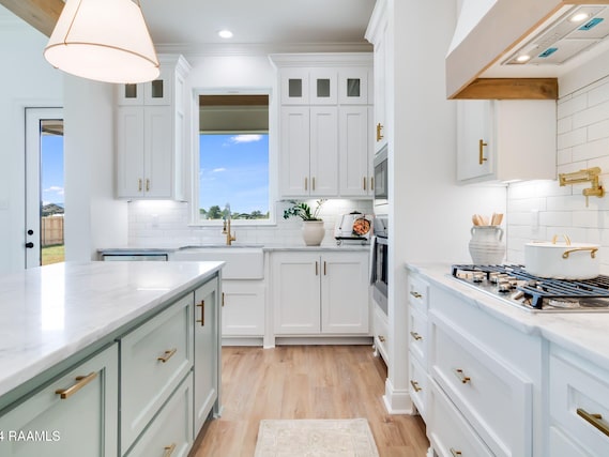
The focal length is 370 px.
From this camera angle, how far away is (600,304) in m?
1.07

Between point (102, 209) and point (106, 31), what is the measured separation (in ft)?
7.98

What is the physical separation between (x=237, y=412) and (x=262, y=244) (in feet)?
6.14

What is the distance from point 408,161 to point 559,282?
1.17m

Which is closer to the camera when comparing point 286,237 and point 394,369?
point 394,369

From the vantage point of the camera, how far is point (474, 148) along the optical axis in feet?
6.57

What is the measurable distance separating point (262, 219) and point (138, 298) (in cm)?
292

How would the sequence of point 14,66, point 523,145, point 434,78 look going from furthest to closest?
point 14,66 > point 434,78 > point 523,145

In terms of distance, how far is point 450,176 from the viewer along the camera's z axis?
2263 millimetres

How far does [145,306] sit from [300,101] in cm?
299

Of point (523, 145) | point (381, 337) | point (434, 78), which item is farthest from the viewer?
point (381, 337)

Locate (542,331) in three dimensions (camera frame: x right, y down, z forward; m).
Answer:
(0.60, 0.26, 0.92)

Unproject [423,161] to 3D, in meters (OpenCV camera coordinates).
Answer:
(0.73, -0.41, 2.26)

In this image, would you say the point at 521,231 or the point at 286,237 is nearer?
the point at 521,231

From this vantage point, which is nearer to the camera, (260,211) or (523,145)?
(523,145)

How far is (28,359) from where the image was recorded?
0.67 m

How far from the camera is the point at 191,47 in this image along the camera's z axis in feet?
13.1

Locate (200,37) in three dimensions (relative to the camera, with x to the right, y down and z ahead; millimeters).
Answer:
(-1078, -1979, 3840)

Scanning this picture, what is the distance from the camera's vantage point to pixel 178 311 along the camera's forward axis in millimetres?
1527

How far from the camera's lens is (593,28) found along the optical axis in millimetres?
1211

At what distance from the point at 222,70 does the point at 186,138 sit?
84 centimetres

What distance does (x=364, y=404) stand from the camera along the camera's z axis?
2.36 meters

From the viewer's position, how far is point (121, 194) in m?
3.75
